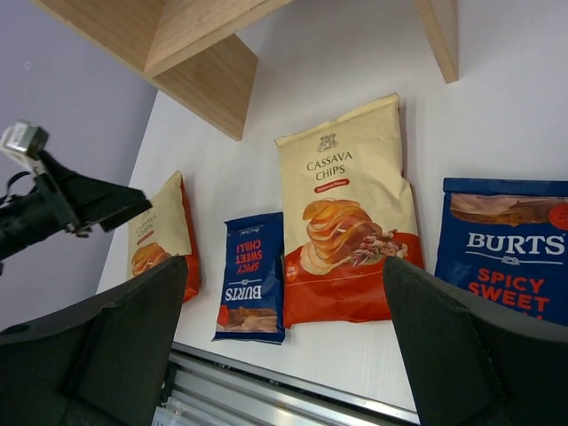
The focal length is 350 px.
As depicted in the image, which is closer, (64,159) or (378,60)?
(378,60)

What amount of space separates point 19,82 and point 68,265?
0.420 m

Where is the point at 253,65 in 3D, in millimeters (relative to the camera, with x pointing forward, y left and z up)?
(721, 71, 316)

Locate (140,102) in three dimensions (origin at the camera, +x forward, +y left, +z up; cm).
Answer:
(97.6, 41.5, 32.3)

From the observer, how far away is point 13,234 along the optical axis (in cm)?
40.3

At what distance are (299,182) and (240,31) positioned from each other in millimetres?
522

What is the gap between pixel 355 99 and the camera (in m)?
0.536

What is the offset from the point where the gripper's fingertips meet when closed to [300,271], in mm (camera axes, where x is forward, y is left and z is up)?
(298, -18, -50)

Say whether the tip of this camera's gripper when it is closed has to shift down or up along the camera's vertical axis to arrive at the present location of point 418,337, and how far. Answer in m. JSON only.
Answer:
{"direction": "down", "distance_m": 0.019}

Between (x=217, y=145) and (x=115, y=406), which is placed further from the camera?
(x=217, y=145)

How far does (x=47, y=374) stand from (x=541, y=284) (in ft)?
1.177

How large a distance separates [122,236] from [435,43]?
0.762 m

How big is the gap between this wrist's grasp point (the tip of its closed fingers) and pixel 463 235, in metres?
0.280

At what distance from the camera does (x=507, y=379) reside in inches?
2.60

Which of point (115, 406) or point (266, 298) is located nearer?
point (115, 406)

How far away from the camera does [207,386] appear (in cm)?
52.8

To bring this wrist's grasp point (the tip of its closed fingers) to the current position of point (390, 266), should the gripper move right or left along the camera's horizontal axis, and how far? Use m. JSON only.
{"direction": "right", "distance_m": 0.043}

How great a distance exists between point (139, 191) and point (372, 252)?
0.302 metres

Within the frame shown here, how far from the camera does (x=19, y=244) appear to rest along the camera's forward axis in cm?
41.4

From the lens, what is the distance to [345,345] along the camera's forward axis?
16.55 inches

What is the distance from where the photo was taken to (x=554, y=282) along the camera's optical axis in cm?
29.7

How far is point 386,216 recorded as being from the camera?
1.362ft

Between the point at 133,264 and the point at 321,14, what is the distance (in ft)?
1.954

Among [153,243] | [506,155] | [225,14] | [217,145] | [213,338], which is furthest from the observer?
[217,145]

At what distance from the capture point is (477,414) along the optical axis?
7.7 centimetres

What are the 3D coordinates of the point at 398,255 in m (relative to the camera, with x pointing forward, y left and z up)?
(0.388, -0.124, -0.043)

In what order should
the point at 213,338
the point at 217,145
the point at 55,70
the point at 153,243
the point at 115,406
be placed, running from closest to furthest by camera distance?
the point at 115,406
the point at 213,338
the point at 153,243
the point at 217,145
the point at 55,70
